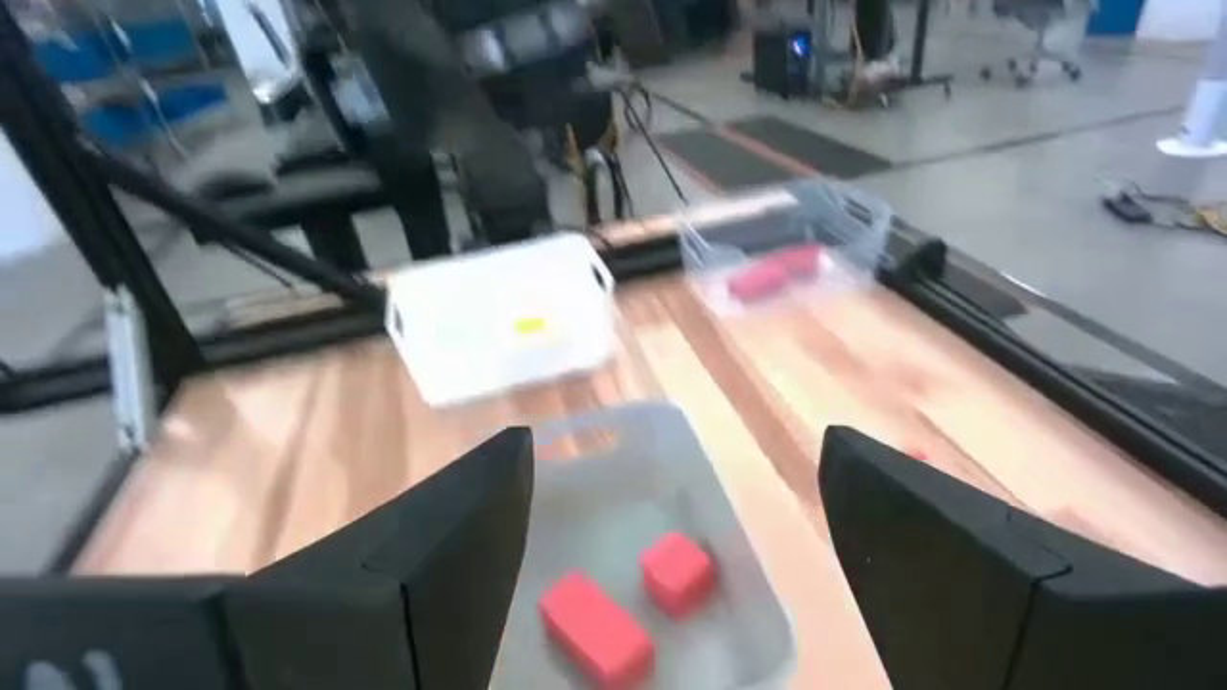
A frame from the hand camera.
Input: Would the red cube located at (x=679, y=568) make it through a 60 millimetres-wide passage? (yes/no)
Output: yes
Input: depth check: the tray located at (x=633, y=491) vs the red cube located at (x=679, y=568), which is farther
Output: the tray
